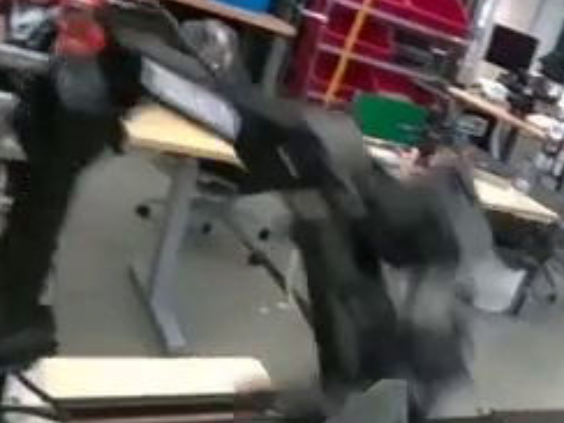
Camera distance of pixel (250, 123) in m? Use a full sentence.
From the lens, pixel (250, 123) is about 0.55 m away.
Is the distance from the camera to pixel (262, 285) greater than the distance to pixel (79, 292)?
Yes
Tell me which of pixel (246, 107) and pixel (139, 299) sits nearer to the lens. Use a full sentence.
The nearer to the camera, of pixel (246, 107) and pixel (139, 299), is pixel (246, 107).
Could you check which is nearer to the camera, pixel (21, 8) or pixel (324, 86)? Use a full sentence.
Of pixel (21, 8) and pixel (324, 86), nearest the camera position is pixel (21, 8).
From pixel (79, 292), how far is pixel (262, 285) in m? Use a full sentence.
The distance from pixel (79, 292) to pixel (262, 285) is 0.82 m.
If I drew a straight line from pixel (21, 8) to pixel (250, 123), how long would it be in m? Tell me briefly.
Straight-line distance, pixel (21, 8) to pixel (250, 123): 1.78 m.
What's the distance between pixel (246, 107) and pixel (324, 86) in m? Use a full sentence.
Pixel (324, 86) lies at a distance from pixel (246, 107) of about 4.51 m.
